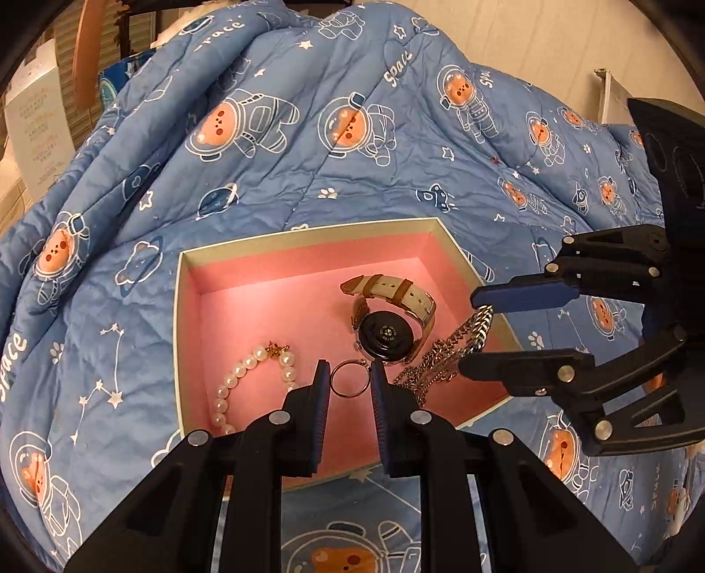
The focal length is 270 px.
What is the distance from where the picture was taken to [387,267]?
23.5 centimetres

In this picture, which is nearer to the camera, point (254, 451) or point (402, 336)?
point (254, 451)

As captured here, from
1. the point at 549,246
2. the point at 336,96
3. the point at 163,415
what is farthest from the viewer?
the point at 549,246

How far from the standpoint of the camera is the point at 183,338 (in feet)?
0.424

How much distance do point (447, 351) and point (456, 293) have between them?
0.079 m

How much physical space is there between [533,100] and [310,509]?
658 millimetres

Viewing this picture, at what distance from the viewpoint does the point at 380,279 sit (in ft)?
0.525

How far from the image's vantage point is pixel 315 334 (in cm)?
18.9

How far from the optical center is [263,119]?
0.211m

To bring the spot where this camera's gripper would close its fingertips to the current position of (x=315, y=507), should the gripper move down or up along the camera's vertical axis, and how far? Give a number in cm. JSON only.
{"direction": "down", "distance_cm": 8.6}

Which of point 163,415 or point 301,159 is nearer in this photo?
point 163,415

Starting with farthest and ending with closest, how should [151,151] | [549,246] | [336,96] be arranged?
[549,246] → [336,96] → [151,151]

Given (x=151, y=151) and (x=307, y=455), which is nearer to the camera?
(x=307, y=455)

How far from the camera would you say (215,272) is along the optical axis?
17.9 cm

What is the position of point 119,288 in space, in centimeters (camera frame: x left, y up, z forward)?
(20.2, 0.7, 17.0)

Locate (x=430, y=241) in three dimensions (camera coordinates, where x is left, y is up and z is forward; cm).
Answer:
(-6.9, 4.8, 22.5)

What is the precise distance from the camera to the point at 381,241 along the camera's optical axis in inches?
8.43

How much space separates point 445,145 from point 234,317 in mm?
363

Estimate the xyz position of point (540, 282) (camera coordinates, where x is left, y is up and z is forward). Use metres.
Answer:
(-0.094, 0.007, 0.111)

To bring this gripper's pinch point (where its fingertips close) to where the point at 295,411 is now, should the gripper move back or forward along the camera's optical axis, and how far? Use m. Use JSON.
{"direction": "back", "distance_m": 0.044}

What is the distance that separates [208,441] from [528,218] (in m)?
0.458

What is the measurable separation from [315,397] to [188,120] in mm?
315

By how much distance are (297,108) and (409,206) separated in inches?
6.56

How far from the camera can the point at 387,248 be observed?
8.81 inches

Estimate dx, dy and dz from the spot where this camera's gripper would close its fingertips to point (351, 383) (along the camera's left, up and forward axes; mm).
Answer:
(0, -23, 42)

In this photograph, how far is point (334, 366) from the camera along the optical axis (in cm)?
17.7

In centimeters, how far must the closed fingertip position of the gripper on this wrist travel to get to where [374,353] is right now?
5.3
